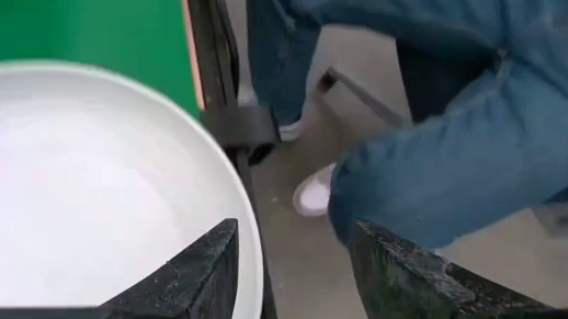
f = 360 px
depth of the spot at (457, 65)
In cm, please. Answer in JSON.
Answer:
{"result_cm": 63.4}
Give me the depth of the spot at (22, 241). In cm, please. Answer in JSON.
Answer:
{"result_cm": 16.1}
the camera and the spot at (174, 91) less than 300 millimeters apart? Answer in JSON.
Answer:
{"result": true}
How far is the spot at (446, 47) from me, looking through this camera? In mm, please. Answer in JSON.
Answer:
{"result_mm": 618}
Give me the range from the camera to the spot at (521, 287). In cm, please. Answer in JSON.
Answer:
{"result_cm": 119.1}
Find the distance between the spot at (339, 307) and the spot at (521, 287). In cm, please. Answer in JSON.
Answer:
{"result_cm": 65.3}
